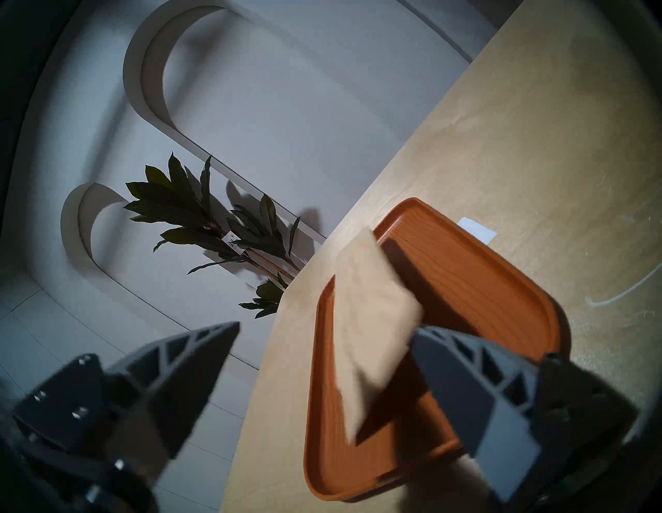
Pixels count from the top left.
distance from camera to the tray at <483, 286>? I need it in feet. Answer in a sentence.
The camera is separated from the tray at <483, 286> by 0.4 feet.
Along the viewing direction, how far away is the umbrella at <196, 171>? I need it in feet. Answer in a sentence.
This photo doesn't show any umbrella.
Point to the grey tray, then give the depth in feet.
No grey tray in view, so I can't say.
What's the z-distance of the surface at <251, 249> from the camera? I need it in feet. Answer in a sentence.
The distance from the camera to the surface at <251, 249> is 4.4 feet.
